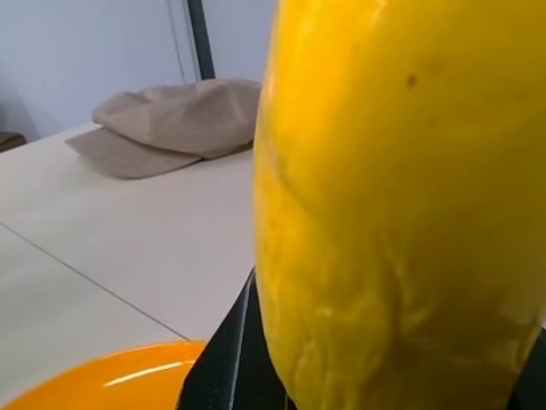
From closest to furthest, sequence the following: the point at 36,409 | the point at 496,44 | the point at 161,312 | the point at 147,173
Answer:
the point at 496,44 < the point at 36,409 < the point at 161,312 < the point at 147,173

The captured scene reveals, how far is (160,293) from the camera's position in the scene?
0.36 metres

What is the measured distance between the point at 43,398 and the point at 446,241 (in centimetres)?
25.3

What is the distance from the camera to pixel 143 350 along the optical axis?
261 mm

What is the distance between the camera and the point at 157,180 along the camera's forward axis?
55.7 centimetres

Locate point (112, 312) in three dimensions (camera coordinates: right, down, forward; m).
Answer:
(-0.108, 0.072, 0.351)

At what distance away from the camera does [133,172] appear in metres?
0.56

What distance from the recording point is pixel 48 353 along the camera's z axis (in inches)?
12.56

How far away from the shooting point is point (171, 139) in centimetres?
55.9

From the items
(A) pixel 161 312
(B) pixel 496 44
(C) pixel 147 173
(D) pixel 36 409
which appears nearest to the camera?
(B) pixel 496 44

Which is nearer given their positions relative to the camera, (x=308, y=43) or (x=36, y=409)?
(x=308, y=43)

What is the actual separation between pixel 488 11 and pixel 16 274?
1.455ft

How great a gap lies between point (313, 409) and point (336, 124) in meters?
0.03

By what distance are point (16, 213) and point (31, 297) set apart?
0.19 meters

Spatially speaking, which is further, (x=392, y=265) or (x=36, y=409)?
(x=36, y=409)

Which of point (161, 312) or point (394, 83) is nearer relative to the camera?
point (394, 83)

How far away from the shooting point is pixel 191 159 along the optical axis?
579 millimetres

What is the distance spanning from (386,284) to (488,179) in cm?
1.4

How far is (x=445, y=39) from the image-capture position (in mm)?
44

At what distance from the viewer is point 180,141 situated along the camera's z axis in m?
0.56

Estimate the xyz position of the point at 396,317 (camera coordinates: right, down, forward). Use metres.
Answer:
(0.012, 0.011, 0.051)

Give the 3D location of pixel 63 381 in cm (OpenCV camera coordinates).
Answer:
(-10.3, 8.7, 25.5)
